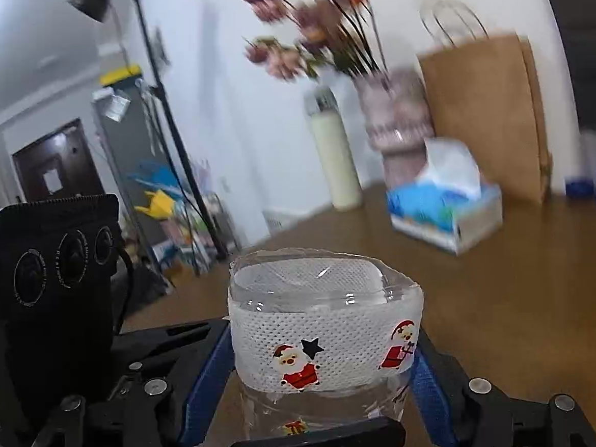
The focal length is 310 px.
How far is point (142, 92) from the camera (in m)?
2.17
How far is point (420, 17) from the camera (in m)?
0.45
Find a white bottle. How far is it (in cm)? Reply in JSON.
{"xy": [321, 104], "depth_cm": 52.5}
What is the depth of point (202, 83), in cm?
131.1
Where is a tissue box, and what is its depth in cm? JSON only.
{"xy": [434, 214], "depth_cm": 35.8}
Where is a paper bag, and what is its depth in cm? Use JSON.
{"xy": [485, 101], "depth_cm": 40.1}
